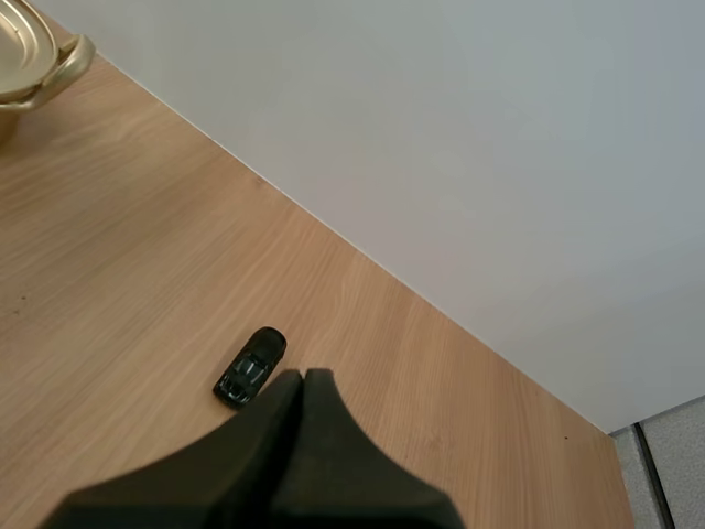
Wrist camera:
Operator: Which is the more faraway one, the small black toy car @ (250, 366) or pixel (577, 303)?
Robot: pixel (577, 303)
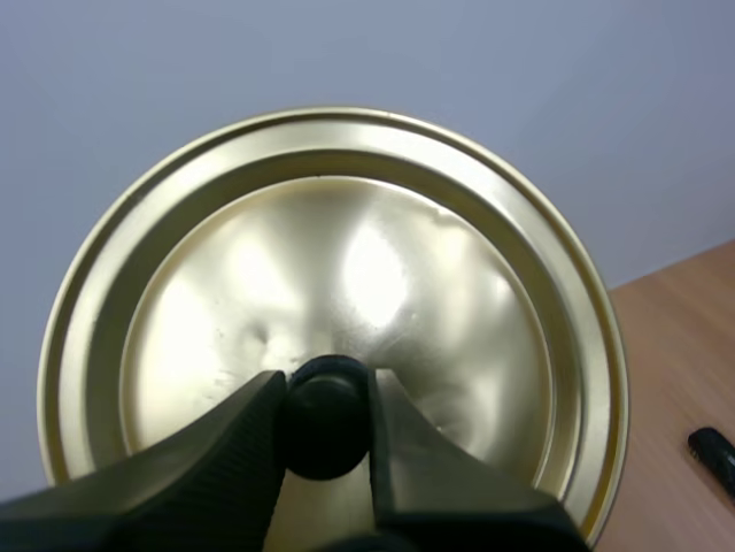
Operator: Which is the more faraway one, the lid @ (346, 253) or pixel (711, 160)?
Robot: pixel (711, 160)
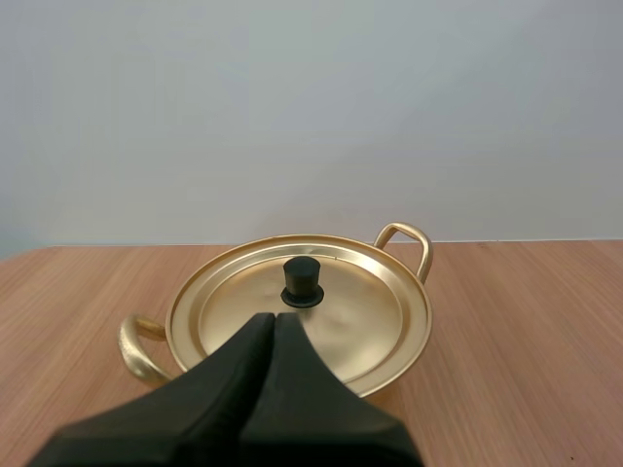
Operator: Which is the more faraway one, pixel (551, 170) or the knob @ (303, 281)?
Robot: pixel (551, 170)
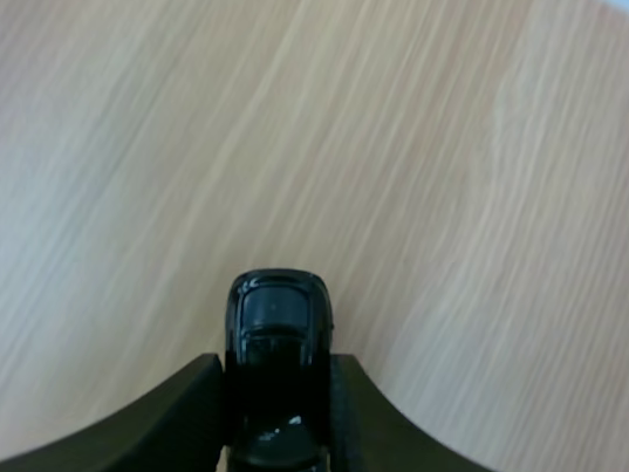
Operator: Which is the more faraway one, the black car @ (279, 326) or pixel (115, 202)?
Robot: pixel (115, 202)
